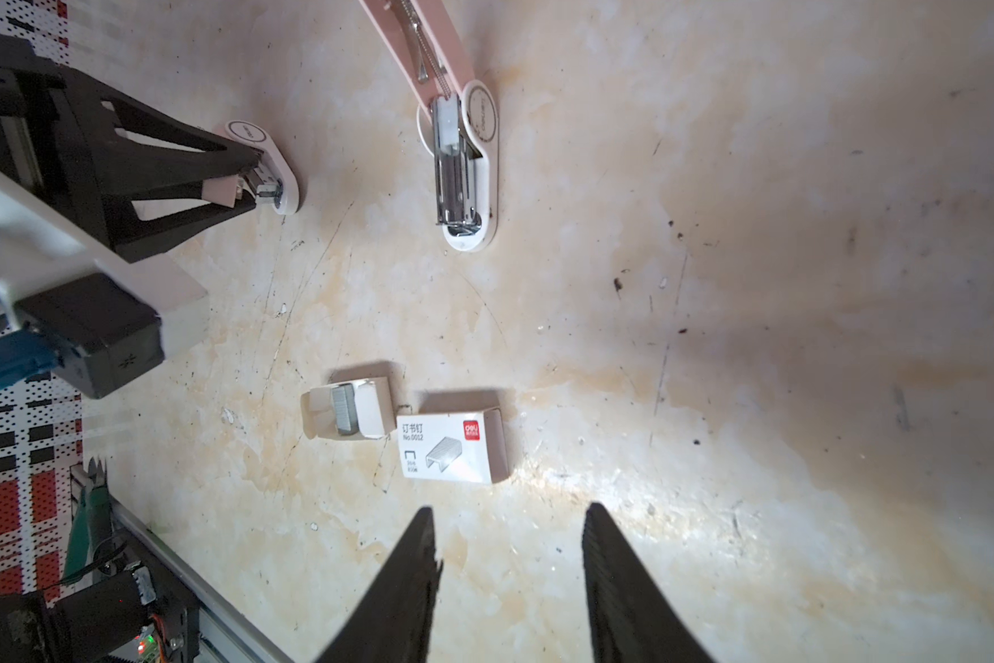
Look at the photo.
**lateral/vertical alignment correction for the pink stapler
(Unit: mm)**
left: 19 mm, then up: 86 mm

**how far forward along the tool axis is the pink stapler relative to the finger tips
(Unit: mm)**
approximately 121 mm

